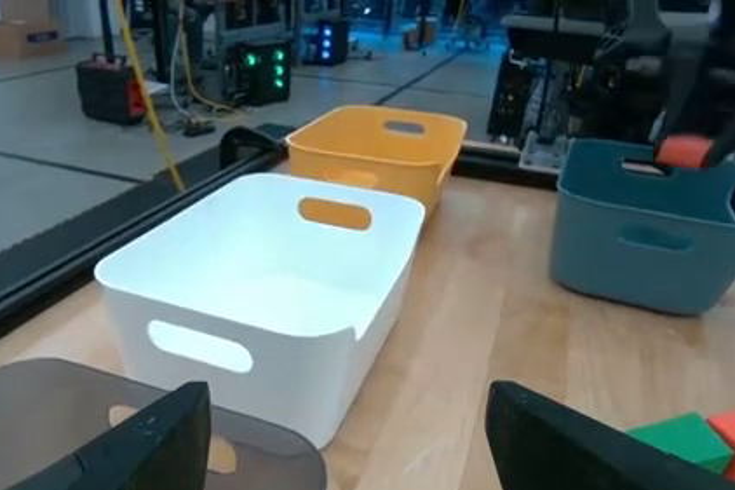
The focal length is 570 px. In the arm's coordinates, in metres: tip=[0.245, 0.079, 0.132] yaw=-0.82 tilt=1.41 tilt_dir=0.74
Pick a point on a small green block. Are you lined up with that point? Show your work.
Small green block: pixel (683, 436)
Where the gripper would land if lowered straight down: below the picture
Gap right in the picture ≈ 0.187 m
Gap up in the picture ≈ 0.129 m
Picture right, in the arm's axes = (cos(yaw), sin(yaw)) = (cos(-0.82), sin(-0.82)) = (0.682, -0.731)
Picture up, in the arm's axes = (-sin(yaw), cos(yaw)) = (0.731, 0.682)
Move = gap right × picture right + gap up × picture up = 0.187 × (0.682, -0.731) + 0.129 × (0.731, 0.682) = (0.222, -0.049) m
Target = tip + move = (0.245, 0.079) + (0.222, -0.049) = (0.467, 0.030) m
Length of the move = √(0.222² + (-0.049)²) = 0.227 m
Lined up (within 0.02 m)? 0.227 ≥ 0.02, so no
